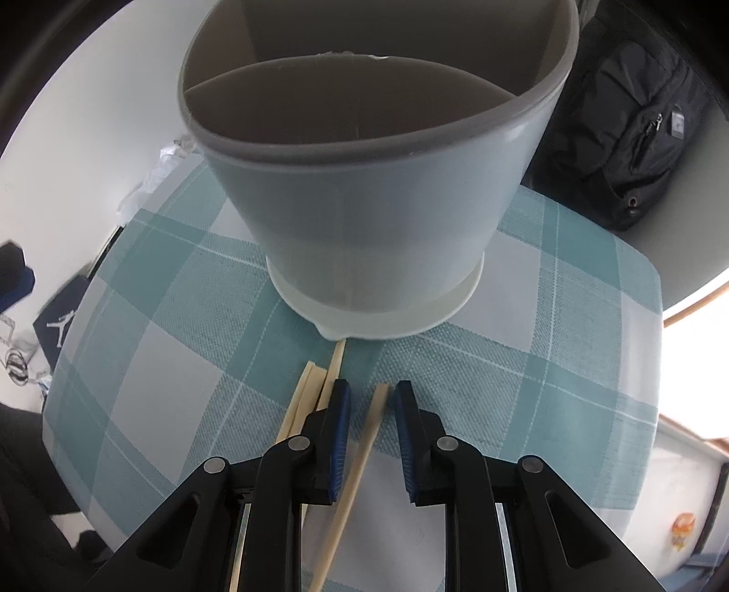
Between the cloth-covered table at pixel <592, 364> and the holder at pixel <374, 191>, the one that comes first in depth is the holder.
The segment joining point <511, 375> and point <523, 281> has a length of 5.6 cm.
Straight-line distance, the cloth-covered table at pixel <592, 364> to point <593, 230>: 11.2 cm.
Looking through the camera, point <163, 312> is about 13.9 cm away.
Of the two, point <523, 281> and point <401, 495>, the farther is point <523, 281>.
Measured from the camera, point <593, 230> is 16.3 cm away.
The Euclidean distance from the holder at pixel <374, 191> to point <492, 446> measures 12.0 cm.
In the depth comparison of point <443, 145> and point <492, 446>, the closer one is point <443, 145>.
